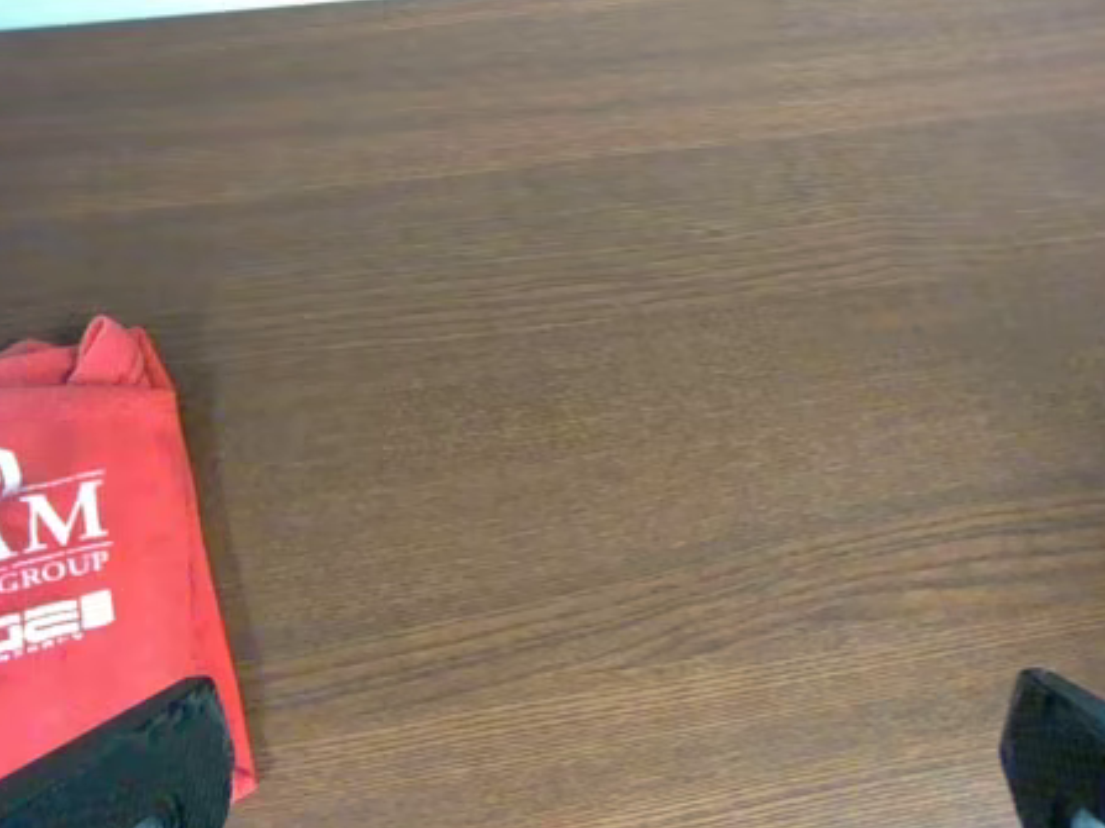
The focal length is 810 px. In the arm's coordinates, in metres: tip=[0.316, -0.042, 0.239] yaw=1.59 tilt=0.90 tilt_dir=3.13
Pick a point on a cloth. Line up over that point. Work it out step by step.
Cloth: at (23, 609)
Where the gripper would land: (595, 782)
Error right in the image ≈ -0.225 m
Error up in the image ≈ 0.057 m
Image right, in the arm's axes = (cos(yaw), sin(yaw)) = (cos(1.59), sin(1.59)) = (-0.019, 1.000)
Image up, in the arm's axes = (-sin(yaw), cos(yaw)) = (-1.000, -0.019)
Move = error right * image right + error up * image up = -0.225 * (-0.019, 1.000) + 0.057 * (-1.000, -0.019) = (-0.053, -0.226) m
New position = tip + move = (0.316, -0.042) + (-0.053, -0.226) = (0.263, -0.268) m
Length of the move = sqrt((-0.053)^2 + (-0.226)^2) = 0.232 m
Lined up to begin with (within 0.02 m)? 0.232 >= 0.02, so no
